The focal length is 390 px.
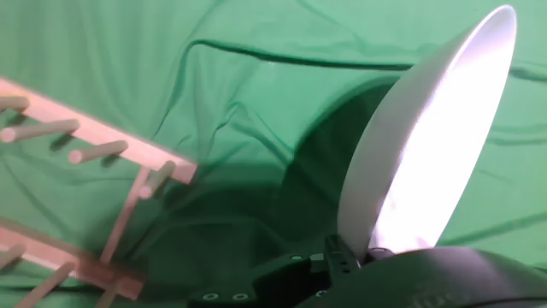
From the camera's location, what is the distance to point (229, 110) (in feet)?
1.086

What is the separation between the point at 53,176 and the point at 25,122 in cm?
4.8

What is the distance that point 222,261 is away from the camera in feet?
1.130

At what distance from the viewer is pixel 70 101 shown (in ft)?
1.042

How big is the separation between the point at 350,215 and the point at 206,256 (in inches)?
8.67

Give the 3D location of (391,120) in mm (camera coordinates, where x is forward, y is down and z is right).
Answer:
(144, -13, 42)

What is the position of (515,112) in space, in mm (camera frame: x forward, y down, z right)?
(367, -41, 224)

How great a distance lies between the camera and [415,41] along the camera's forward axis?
1.140ft

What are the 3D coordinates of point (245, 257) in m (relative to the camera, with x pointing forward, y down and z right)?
(0.347, 0.092, -0.030)

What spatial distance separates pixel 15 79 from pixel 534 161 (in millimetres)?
468

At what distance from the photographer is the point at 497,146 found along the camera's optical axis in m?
0.369

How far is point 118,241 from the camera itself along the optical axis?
0.329 metres

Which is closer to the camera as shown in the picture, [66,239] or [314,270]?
[314,270]

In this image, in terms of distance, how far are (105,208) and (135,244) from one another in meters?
0.039

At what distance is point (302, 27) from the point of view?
32.4cm

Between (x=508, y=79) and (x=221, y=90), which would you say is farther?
(x=508, y=79)

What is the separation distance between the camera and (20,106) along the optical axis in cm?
30.3

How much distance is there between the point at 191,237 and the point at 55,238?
110 millimetres

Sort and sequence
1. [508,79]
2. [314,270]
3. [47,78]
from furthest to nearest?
[508,79] → [47,78] → [314,270]

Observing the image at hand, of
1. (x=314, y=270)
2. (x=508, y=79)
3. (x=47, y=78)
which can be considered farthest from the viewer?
(x=508, y=79)

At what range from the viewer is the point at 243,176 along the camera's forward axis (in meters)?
0.340

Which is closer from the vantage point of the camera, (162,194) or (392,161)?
(392,161)

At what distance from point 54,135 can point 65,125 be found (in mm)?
25
